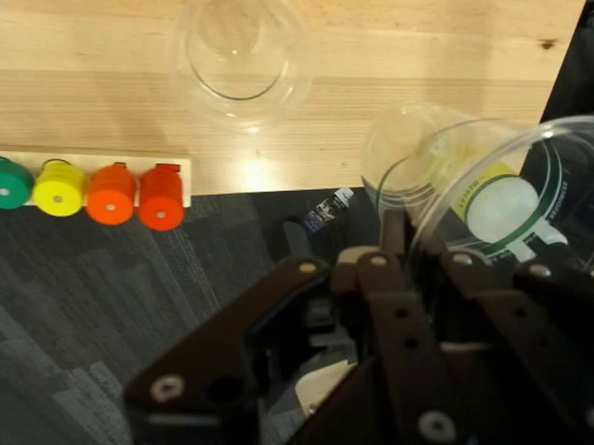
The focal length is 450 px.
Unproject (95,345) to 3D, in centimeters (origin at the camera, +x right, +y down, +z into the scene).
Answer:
(-67.6, 41.7, 158.8)

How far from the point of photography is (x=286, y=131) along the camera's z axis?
448mm

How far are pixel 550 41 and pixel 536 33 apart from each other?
2.1cm

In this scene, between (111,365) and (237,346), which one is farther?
(111,365)

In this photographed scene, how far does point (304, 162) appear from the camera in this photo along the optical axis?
471 millimetres

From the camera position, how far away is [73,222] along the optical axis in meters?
1.314

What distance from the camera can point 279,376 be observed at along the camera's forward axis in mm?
108

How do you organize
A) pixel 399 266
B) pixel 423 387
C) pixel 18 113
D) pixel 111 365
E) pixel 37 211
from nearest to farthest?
1. pixel 423 387
2. pixel 399 266
3. pixel 18 113
4. pixel 37 211
5. pixel 111 365

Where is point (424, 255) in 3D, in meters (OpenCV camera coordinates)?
(0.039, 0.010, 0.137)

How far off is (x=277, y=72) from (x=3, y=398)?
1.753 m

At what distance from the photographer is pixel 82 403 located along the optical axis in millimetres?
1741

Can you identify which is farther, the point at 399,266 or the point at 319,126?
the point at 319,126

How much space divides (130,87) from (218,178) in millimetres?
114

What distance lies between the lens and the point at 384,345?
0.279 feet

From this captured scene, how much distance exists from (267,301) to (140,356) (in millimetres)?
1710

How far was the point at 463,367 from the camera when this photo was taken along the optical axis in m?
0.087

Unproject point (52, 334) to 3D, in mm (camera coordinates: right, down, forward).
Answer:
(-781, 362, 1524)

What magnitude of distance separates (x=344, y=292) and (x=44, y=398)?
1908 millimetres

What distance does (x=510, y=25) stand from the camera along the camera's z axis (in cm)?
42.7

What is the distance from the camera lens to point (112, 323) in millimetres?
1550

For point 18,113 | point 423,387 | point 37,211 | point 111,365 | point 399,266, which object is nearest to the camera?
point 423,387

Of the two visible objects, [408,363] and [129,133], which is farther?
[129,133]

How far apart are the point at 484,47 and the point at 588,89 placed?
1.268 meters
